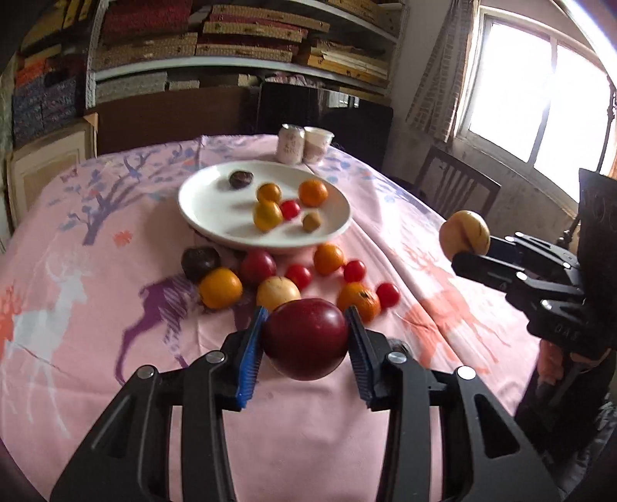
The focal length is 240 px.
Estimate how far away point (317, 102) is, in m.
1.146
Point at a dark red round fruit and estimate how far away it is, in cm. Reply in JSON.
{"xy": [305, 333], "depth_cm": 9.3}
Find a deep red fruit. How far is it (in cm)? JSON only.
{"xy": [388, 293], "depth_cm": 24.6}
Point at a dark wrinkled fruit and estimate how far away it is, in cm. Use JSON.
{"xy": [198, 262], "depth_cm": 22.8}
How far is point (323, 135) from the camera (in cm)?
51.3
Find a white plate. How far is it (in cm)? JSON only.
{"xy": [219, 211], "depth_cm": 32.6}
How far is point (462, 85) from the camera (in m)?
0.902
